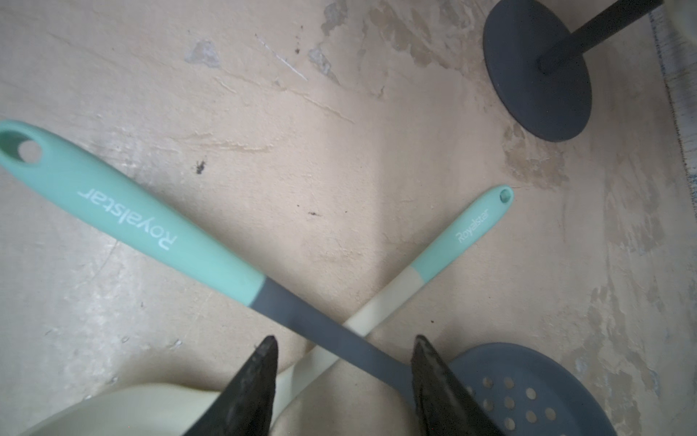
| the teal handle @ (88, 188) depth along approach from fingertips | 2.5 centimeters |
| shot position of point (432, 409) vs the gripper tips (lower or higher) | Lower |
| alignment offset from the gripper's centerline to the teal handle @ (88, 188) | Left: 9.9 centimeters; up: 5.5 centimeters |
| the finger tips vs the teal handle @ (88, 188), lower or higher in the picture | Lower |
